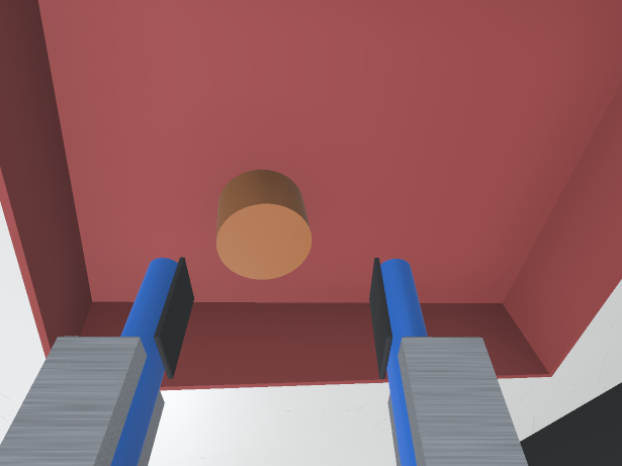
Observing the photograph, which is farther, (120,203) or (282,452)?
(282,452)

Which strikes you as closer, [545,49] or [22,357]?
[545,49]

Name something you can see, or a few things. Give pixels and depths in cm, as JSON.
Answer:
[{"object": "cylinder", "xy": [262, 225], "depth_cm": 17.6}, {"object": "bin", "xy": [372, 148], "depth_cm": 19.4}]

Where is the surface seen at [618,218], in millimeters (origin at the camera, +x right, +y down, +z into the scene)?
(130, -6, 191)

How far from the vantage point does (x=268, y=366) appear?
205mm

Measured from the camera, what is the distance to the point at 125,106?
6.65 inches

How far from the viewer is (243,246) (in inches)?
7.11

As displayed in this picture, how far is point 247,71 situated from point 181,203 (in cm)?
6.4

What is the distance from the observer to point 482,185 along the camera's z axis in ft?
0.701

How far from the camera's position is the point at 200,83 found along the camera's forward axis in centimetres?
16.8

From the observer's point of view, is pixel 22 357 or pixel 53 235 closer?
pixel 53 235

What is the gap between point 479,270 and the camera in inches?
9.73

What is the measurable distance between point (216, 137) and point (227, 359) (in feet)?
0.323

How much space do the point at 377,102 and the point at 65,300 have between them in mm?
148

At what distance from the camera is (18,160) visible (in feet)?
0.445

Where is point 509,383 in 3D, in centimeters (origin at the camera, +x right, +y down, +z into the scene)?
(14.3, 10.9, 32.5)

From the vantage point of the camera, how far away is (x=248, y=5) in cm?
15.5

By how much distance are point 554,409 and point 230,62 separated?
0.358 m
